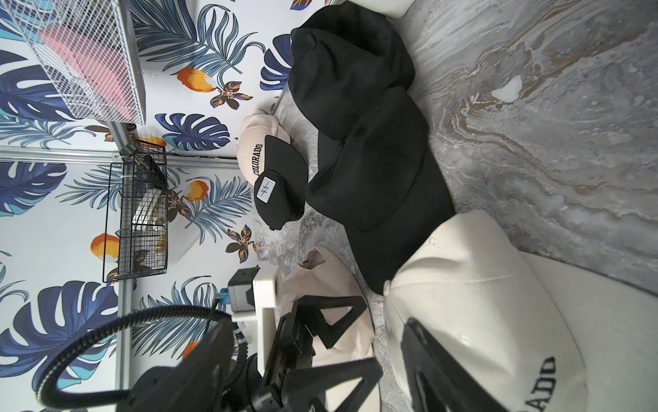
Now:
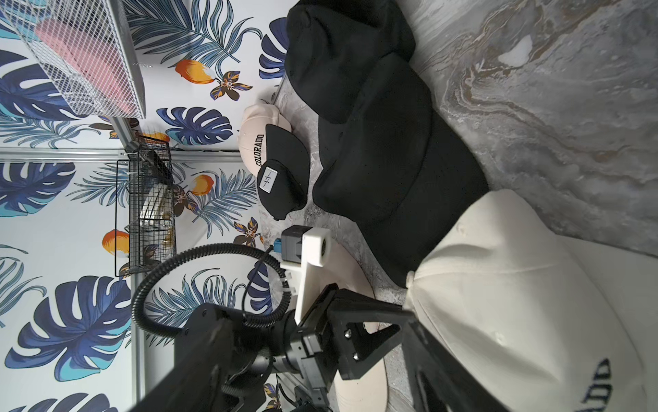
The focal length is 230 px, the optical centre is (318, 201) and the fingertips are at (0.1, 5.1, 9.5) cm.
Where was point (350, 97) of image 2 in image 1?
[351, 117]
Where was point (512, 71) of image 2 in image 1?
[504, 106]
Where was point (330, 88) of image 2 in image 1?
[332, 107]
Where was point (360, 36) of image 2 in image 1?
[363, 63]
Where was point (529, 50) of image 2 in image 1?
[519, 89]
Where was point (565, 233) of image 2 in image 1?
[551, 257]
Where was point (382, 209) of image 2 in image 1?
[370, 226]
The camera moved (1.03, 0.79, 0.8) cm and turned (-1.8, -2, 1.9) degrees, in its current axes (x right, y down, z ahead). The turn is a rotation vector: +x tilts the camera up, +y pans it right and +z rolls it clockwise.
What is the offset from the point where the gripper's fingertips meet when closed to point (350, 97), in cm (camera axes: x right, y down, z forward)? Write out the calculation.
Match in image 1: (351, 117)
Lens distortion: small, but non-square pixels can throw off triangulation
Depth ≈ 28.0 cm
Right of the camera ≈ 3.8 cm
Down from the camera ≈ -11.8 cm
Offset = (right, down, depth) - fingertips = (3.8, -11.8, 28.0) - (0.1, 5.1, 9.5) = (3.7, -16.9, 18.5) cm
Is that point where the fingertips would close? no
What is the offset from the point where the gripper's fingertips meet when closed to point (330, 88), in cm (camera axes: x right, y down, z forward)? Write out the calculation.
Match in image 1: (332, 107)
Lens distortion: small, but non-square pixels can throw off triangulation
Depth ≈ 28.2 cm
Right of the camera ≈ 1.4 cm
Down from the camera ≈ -12.9 cm
Offset = (right, down, depth) - fingertips = (1.4, -12.9, 28.2) - (0.1, 5.1, 9.5) = (1.3, -18.0, 18.7) cm
Is that point where the fingertips would close? no
